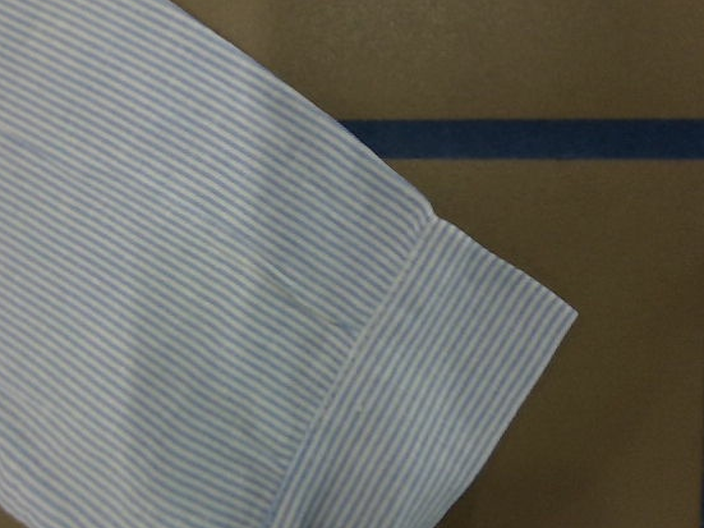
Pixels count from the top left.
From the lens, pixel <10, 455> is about 15.1 centimeters away.
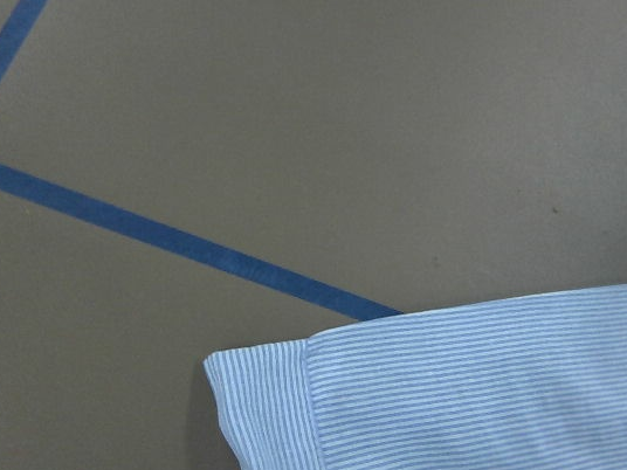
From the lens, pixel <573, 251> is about 26.0 centimeters away.
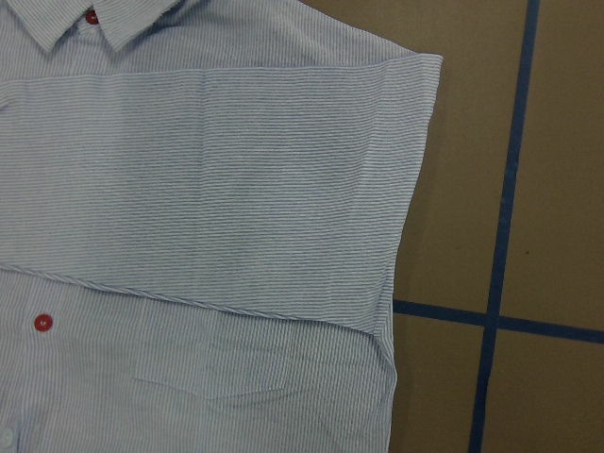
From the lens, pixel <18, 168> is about 33.3 centimeters away.
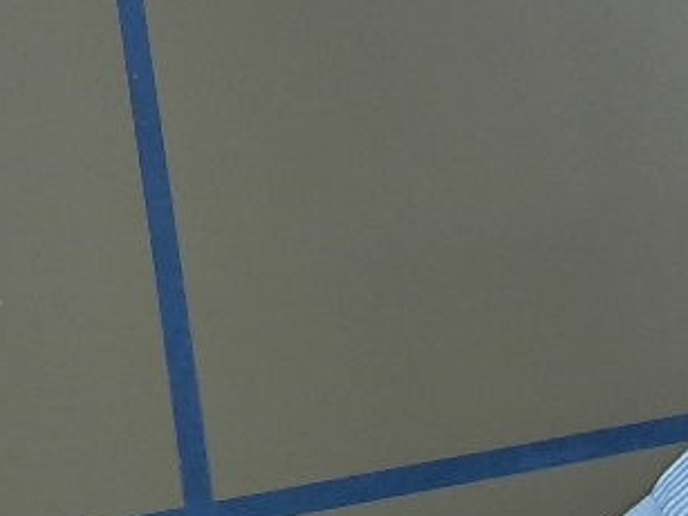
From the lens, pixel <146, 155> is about 38.9 centimeters away.
